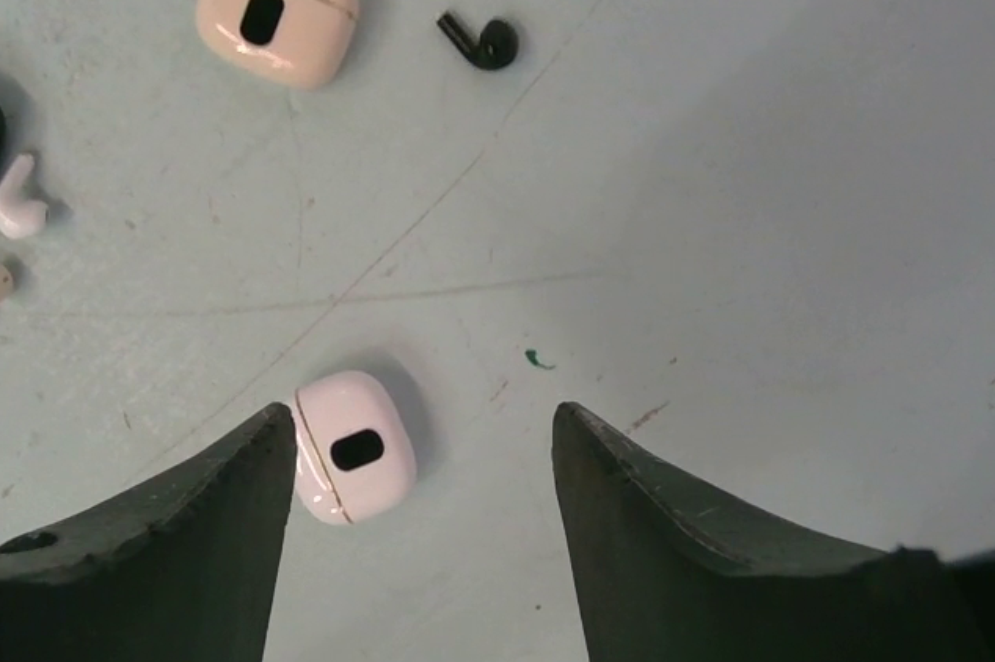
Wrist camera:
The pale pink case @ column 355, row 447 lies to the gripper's left.
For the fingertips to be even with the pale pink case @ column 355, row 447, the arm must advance 4 cm.
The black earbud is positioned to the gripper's right.
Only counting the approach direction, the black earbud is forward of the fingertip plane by 15 cm.
